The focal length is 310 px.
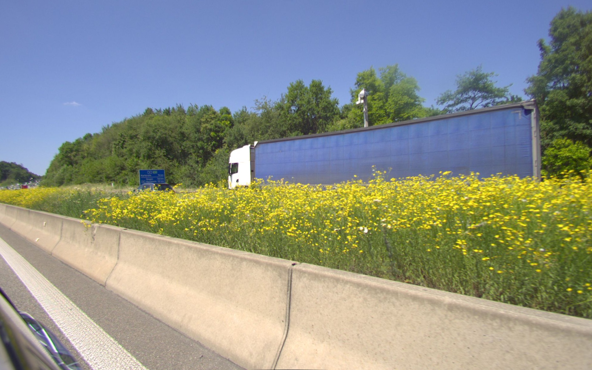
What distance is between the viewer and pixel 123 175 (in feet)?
235

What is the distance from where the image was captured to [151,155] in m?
67.1

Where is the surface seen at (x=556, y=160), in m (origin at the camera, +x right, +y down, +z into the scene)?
(8.28, -0.72, 9.61)

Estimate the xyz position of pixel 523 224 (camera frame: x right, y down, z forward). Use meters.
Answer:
(1.48, 0.25, 1.96)

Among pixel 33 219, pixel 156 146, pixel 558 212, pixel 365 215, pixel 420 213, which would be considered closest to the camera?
pixel 558 212

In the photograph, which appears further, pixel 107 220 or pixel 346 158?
pixel 346 158

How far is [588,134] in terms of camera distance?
29.9ft

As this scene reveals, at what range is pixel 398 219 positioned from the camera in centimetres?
255

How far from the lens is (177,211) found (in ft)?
15.5

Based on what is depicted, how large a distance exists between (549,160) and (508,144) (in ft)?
4.01

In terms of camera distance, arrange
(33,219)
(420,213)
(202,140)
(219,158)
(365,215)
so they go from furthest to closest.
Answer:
(202,140) > (219,158) > (33,219) > (365,215) > (420,213)

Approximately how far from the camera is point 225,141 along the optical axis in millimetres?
60170

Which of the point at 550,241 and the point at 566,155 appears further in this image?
the point at 566,155

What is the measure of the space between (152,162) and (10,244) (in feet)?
212

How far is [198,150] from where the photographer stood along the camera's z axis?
62.8 m

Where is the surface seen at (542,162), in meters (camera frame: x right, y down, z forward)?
(8.04, -0.68, 9.86)

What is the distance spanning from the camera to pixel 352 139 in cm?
1444

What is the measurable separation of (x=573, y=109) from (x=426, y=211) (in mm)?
10311

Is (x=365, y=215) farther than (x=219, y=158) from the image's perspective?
No

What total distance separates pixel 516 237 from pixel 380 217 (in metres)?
0.96

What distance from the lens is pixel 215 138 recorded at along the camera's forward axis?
61.6m

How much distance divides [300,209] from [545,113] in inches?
413

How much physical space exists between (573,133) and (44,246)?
14.8 metres
